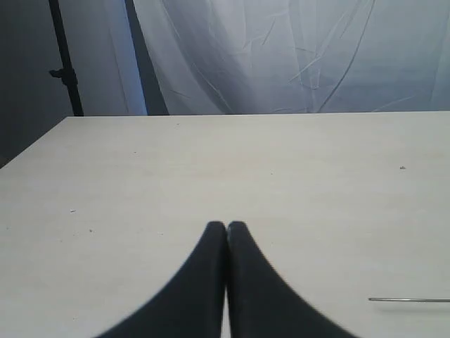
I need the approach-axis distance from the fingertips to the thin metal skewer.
14.4 cm.
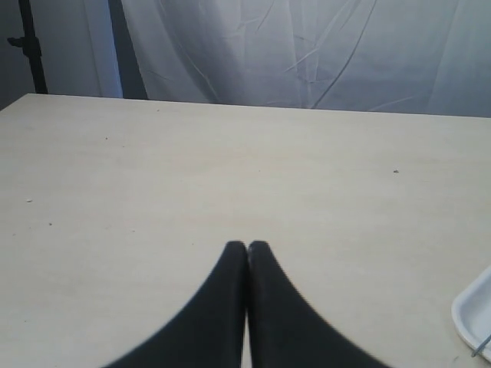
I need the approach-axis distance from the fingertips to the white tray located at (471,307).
15.8 cm.
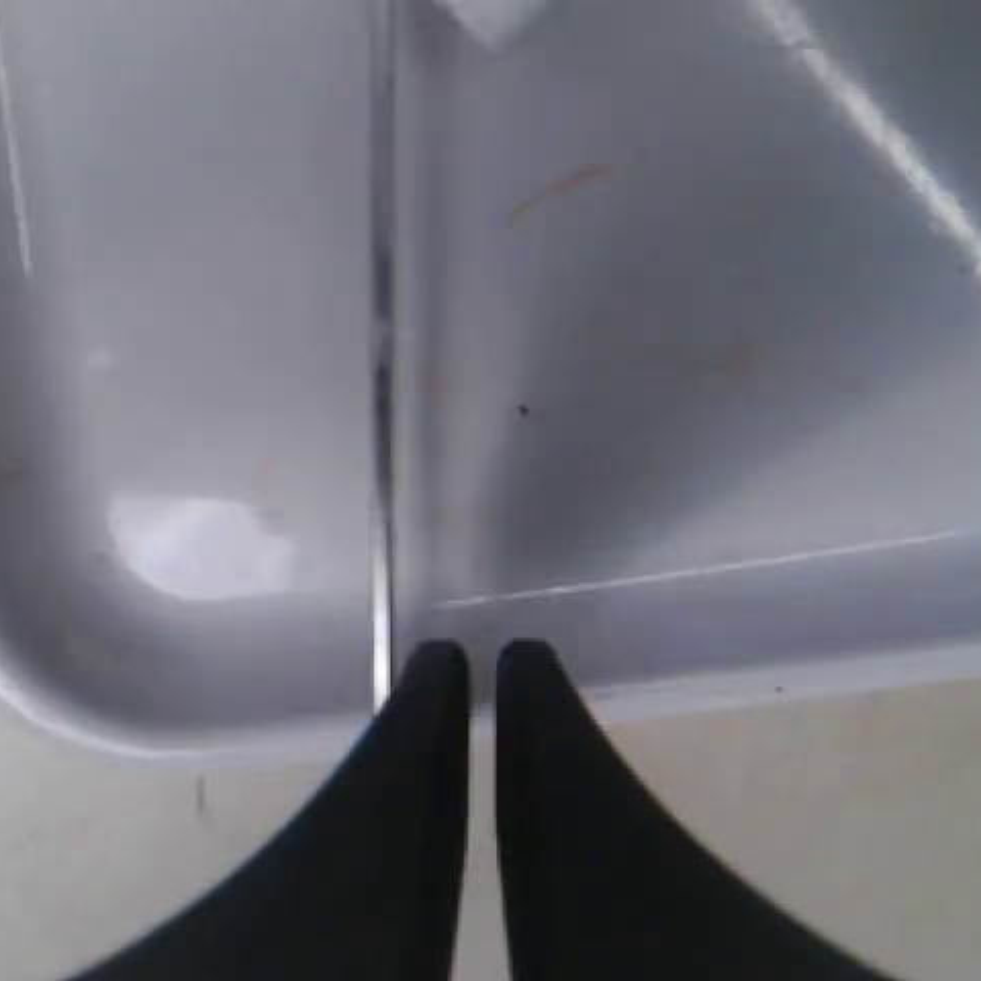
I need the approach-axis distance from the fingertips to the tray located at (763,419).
2.8 cm.
